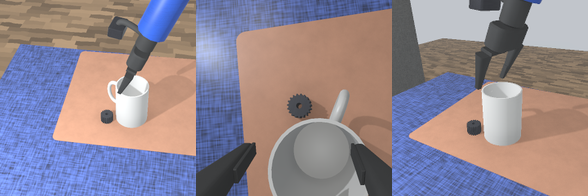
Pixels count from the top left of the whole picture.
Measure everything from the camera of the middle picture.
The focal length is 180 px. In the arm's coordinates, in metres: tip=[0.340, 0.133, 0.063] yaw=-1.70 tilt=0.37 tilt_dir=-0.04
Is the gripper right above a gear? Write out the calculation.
Gear: pixel (295, 104)
Spot straight below the gripper: (313, 135)
Gap right in the image ≈ -0.023 m
Gap up in the image ≈ 0.041 m
Image right, in the arm's axes = (cos(yaw), sin(yaw)) = (cos(-1.70), sin(-1.70)) = (-0.129, -0.992)
Image up, in the arm's axes = (-sin(yaw), cos(yaw)) = (0.992, -0.129)
Move = gap right × image right + gap up × image up = -0.023 × (-0.129, -0.992) + 0.041 × (0.992, -0.129) = (0.044, 0.018) m
New position = tip + move = (0.340, 0.133) + (0.044, 0.018) = (0.384, 0.151) m
Length of the move = √(0.044² + 0.018²) = 0.048 m
Lined up (within 0.02 m)? 0.048 ≥ 0.02, so no
